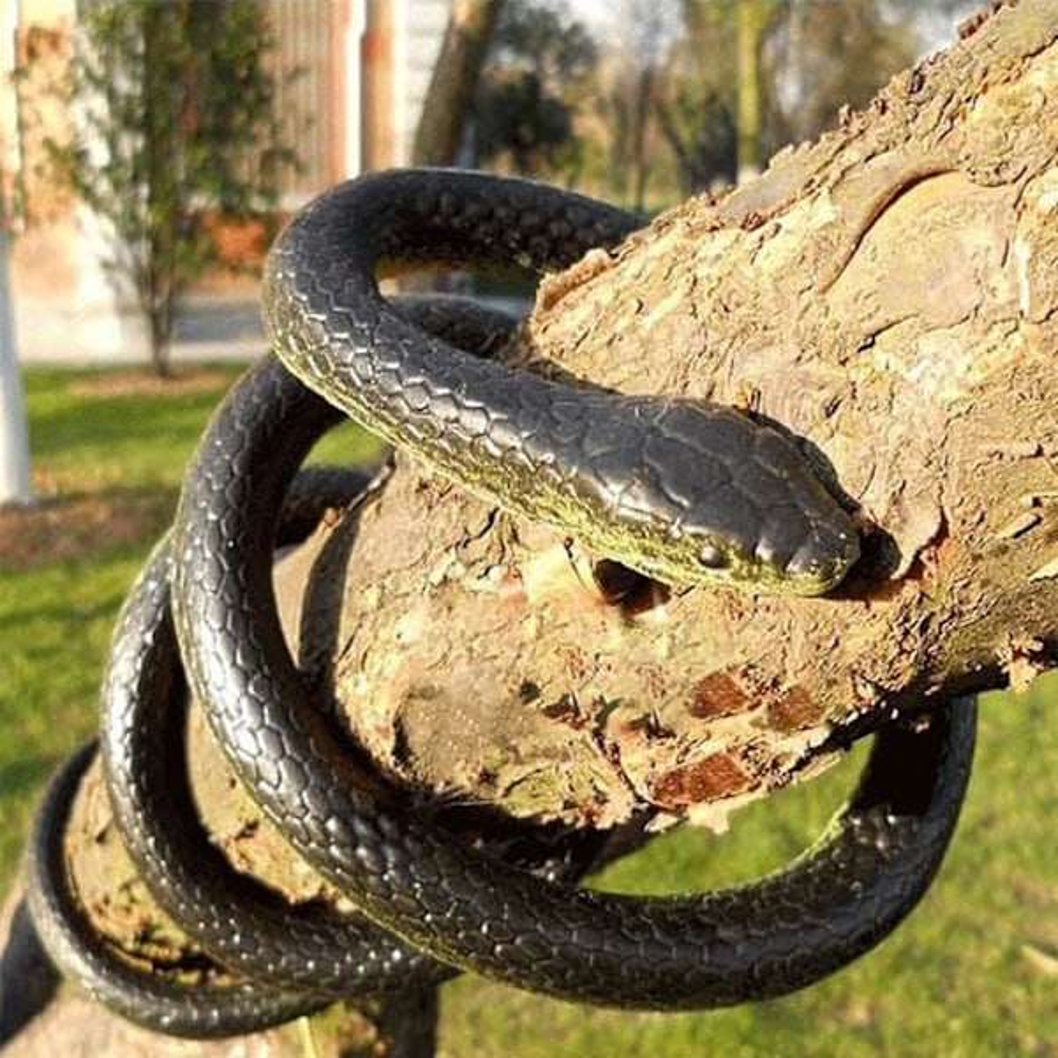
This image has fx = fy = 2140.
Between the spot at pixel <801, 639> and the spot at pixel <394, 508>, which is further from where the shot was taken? The spot at pixel <394, 508>
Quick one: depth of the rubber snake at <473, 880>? 0.488 metres
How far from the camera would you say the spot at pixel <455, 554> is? 0.481 metres
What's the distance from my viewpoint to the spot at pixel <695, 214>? 0.458 metres
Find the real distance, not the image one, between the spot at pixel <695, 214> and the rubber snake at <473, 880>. 0.158 metres
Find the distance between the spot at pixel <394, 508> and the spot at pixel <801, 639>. 0.125 metres
